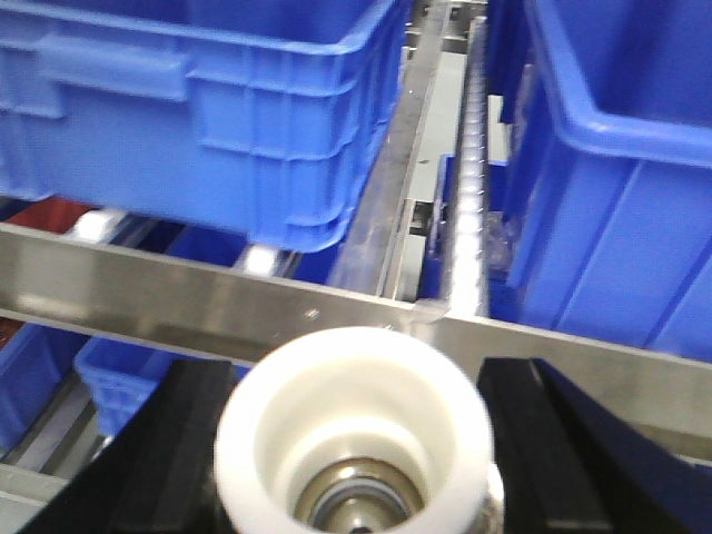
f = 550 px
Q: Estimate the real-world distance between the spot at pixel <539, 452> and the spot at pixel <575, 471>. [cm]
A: 0.6 cm
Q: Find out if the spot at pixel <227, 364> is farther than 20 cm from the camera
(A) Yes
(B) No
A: B
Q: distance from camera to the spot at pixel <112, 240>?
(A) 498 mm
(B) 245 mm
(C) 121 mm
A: A
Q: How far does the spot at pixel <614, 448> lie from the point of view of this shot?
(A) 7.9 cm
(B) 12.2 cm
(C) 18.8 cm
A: A
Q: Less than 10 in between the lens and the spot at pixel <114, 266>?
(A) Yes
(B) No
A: B
